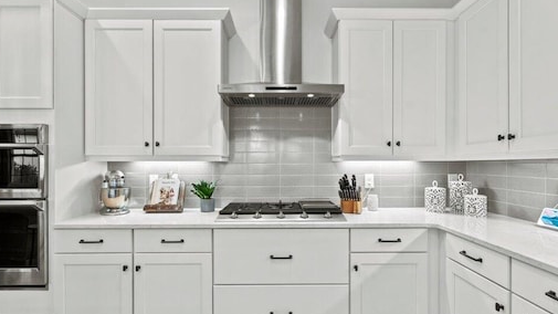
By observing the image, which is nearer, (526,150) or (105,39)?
(526,150)

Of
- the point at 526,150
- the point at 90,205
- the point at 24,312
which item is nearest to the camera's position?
the point at 526,150

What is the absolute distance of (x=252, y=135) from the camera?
10.4 feet

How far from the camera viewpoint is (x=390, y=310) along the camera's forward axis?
2461 millimetres

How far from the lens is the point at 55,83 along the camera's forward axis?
250cm

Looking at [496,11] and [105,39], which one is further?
[105,39]

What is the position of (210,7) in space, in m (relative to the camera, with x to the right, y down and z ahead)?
(-0.56, -1.23, 3.25)

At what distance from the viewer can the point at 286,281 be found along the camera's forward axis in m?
2.46

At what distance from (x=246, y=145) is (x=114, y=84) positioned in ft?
3.49

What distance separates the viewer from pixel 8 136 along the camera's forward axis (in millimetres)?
2426

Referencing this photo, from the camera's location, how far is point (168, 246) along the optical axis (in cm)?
246

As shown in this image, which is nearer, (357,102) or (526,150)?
(526,150)

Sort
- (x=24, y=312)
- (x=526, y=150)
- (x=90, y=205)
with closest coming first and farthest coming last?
(x=526, y=150)
(x=24, y=312)
(x=90, y=205)

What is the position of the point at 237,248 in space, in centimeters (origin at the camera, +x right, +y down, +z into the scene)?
(-26, 58, 246)

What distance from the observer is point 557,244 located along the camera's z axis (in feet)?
5.82

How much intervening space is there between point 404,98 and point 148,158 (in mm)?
1879

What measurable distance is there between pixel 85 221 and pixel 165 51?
4.16ft

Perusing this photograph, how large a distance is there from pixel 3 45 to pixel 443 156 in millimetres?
3000

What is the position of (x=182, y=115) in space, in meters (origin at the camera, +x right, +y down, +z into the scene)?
(-0.68, -0.29, 2.79)

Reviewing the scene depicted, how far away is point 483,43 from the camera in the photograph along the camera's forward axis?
2426 millimetres

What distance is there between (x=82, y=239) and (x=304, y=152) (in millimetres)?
1699

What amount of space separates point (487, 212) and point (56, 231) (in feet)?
9.76

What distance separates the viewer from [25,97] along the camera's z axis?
8.09 feet
